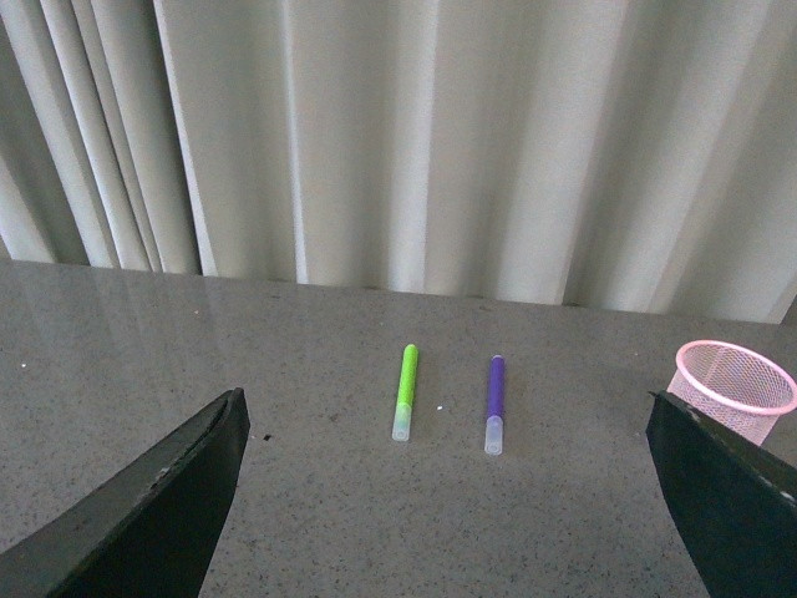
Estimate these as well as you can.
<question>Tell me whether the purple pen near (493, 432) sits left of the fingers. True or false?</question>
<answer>false</answer>
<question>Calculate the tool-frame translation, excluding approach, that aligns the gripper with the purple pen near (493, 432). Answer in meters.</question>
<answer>0.080 meters right, 0.259 meters down</answer>
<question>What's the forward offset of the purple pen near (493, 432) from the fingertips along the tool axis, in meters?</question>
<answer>0.259 meters</answer>
